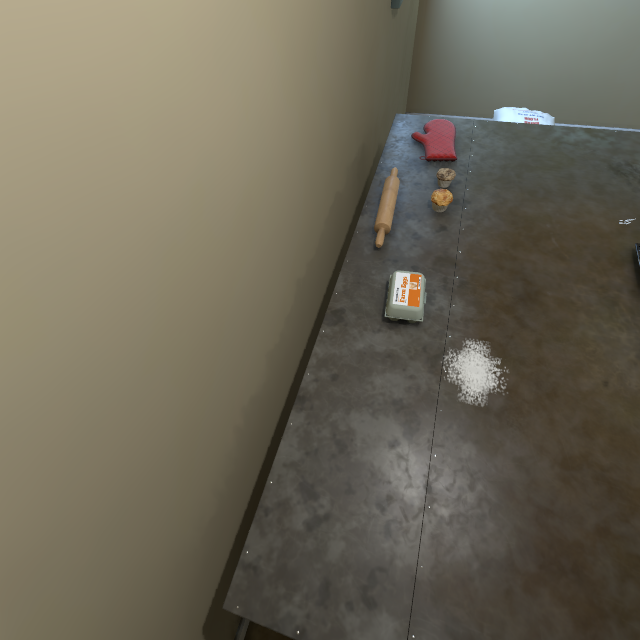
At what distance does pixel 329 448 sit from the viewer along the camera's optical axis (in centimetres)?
84.2

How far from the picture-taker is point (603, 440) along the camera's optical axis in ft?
2.65

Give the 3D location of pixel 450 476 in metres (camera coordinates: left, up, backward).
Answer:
(-0.291, -0.350, -0.790)

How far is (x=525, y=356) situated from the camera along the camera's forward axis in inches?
36.80

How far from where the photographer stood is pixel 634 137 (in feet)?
4.66

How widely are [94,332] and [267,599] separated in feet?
2.07

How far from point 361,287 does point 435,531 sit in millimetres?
663

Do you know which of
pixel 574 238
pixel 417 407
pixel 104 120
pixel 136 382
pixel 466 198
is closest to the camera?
pixel 104 120

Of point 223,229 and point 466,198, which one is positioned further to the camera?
point 466,198

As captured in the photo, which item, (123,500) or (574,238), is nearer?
(123,500)

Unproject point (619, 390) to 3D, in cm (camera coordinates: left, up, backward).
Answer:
(-73.4, -17.3, -86.7)

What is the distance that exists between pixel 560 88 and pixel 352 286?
8.789 feet

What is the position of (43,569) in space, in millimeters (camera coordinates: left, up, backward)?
(305, -275, -390)

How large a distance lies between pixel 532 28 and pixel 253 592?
332.7cm

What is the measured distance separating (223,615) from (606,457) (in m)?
1.10

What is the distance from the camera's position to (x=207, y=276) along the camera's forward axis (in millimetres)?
586

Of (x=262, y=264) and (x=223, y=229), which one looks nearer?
(x=223, y=229)

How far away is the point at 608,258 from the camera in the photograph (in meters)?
1.09

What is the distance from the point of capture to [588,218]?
1.19 meters

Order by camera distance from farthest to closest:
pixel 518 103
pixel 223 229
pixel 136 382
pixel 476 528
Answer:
pixel 518 103 > pixel 476 528 > pixel 223 229 > pixel 136 382

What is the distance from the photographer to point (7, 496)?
33.4 cm

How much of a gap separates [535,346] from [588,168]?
2.846 feet

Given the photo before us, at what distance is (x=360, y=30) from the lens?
1162 mm
